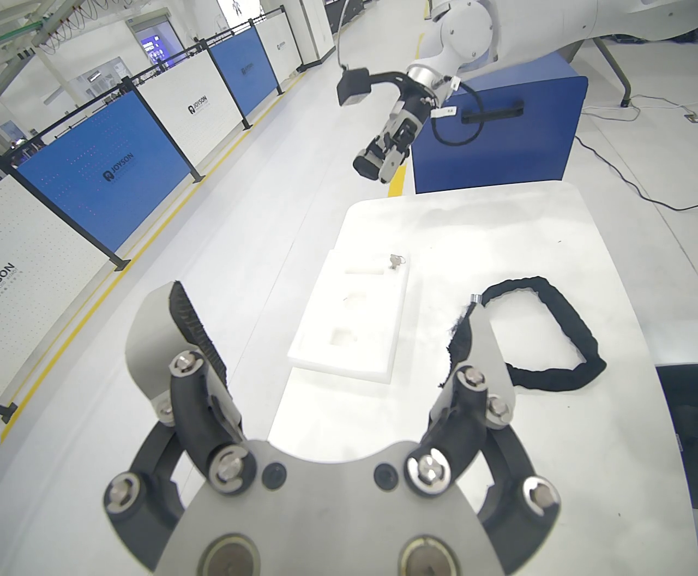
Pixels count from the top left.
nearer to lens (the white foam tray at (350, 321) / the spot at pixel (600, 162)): the white foam tray at (350, 321)
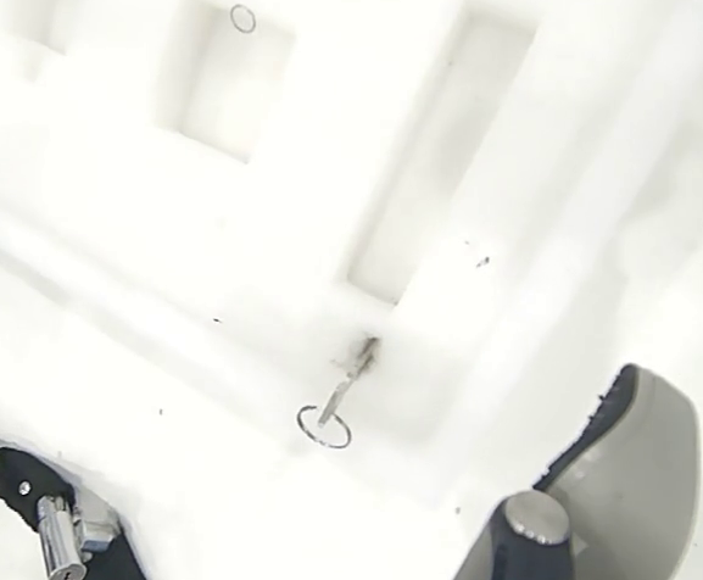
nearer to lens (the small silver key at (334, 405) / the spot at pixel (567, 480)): the spot at pixel (567, 480)
